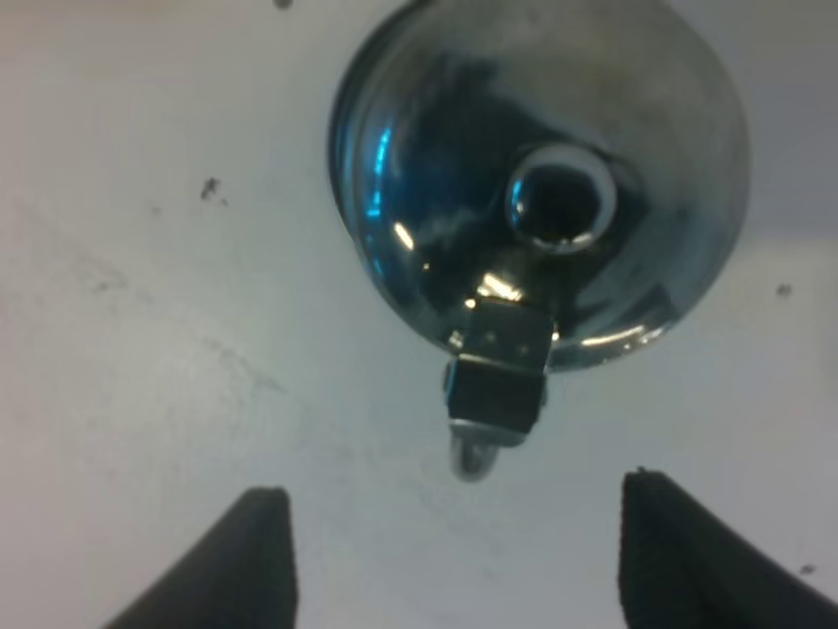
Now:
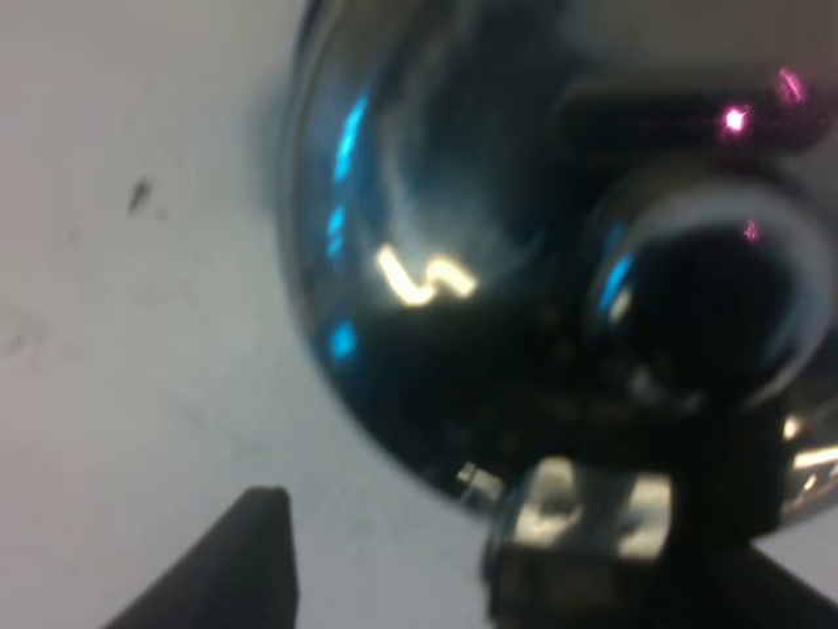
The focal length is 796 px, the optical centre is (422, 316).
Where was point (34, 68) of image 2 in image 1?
[146, 90]
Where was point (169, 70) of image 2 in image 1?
[244, 100]
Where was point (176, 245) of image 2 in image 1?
[231, 227]
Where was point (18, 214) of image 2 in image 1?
[117, 193]
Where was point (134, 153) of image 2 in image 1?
[210, 157]
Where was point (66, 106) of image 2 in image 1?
[165, 119]
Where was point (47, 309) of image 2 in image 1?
[126, 267]
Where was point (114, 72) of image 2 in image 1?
[204, 98]
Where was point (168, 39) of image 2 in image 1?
[246, 79]
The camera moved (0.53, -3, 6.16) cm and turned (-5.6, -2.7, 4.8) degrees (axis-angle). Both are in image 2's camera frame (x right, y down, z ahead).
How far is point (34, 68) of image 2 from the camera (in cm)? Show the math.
In image 1: (146, 90)
Lens distortion: small
With the camera's turn undone = (146, 90) rotated by (5.6, 2.7, -4.8) degrees = (158, 31)
Disparity in x = 158 - 34 = 124 px
Pixels from centre = 158 - 422 = -264 px
Depth = (focal length × move right - pixels from centre × move ahead) / disparity = (796 × 0.53 - (-264) × 6.16) / 124 = (421.88 - (-1626.24)) / 124 = 2048.12 / 124 = 16.5 cm
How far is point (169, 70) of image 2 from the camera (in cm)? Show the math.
In image 1: (244, 100)
Lens distortion: small
With the camera's turn undone = (244, 100) rotated by (5.6, 2.7, -4.8) degrees = (257, 31)
Disparity in x = 257 - 169 = 88 px
Pixels from centre = 257 - 422 = -165 px
Depth = (focal length × move right - pixels from centre × move ahead) / disparity = (796 × 0.53 - (-165) × 6.16) / 88 = (421.88 - (-1016.4)) / 88 = 1438.28 / 88 = 16.3 cm
